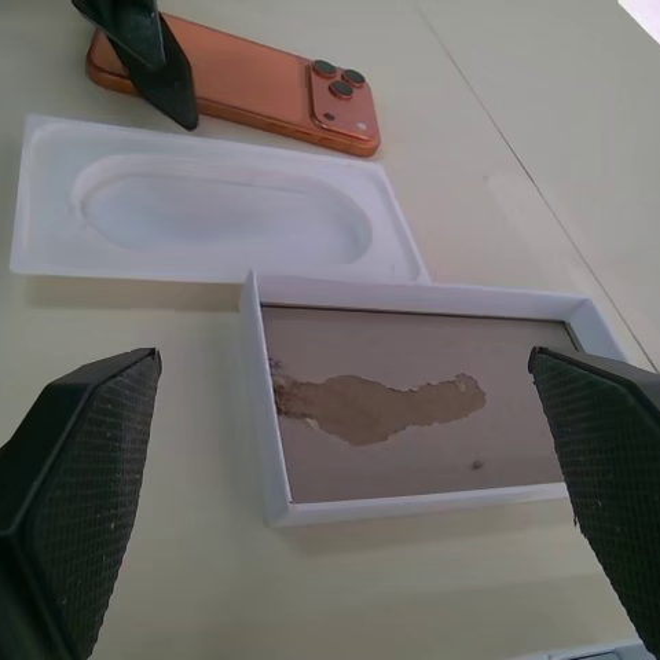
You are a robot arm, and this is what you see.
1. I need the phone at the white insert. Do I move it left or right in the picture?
left
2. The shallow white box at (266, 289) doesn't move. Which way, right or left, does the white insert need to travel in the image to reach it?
right
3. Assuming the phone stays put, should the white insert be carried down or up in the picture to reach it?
up
